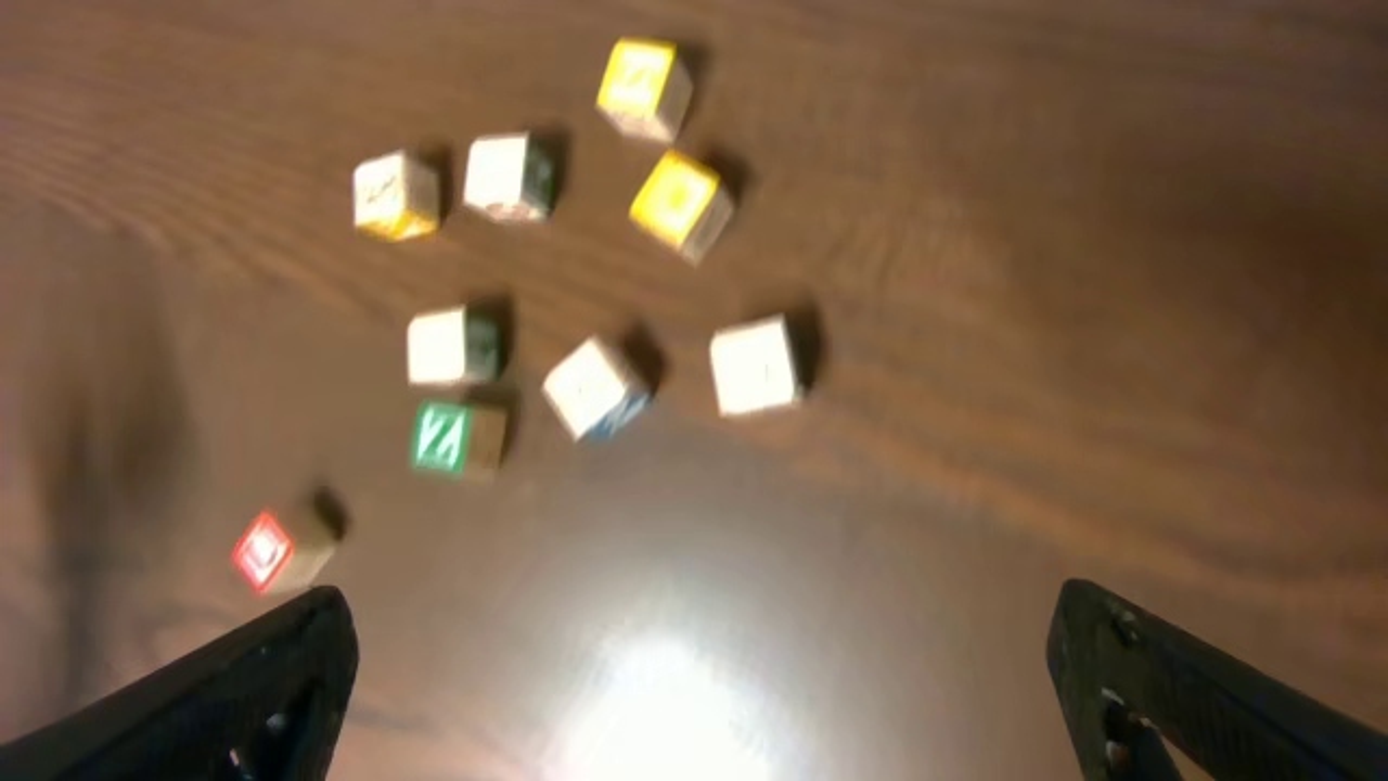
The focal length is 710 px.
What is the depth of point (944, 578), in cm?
28.0
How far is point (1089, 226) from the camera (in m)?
0.276
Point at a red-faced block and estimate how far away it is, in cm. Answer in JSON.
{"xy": [287, 545], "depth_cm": 34.6}
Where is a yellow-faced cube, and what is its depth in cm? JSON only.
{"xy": [647, 85], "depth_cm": 31.1}
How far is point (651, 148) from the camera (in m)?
0.339
